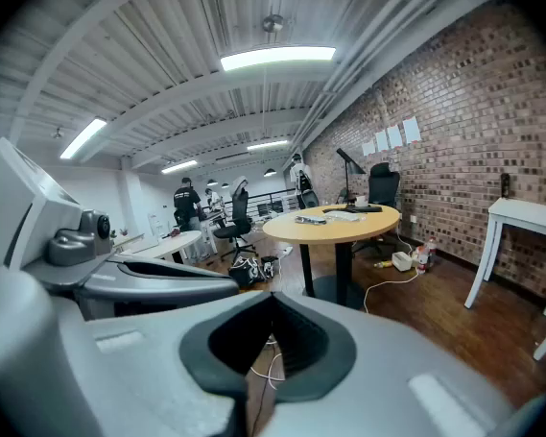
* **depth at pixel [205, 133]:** 3.2 m
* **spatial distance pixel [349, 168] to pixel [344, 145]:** 2.2 m
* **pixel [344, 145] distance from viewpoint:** 2.8 m
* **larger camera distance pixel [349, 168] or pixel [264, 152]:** pixel [264, 152]
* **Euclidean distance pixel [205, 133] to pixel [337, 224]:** 3.9 m
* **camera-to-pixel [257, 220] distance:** 5.1 m
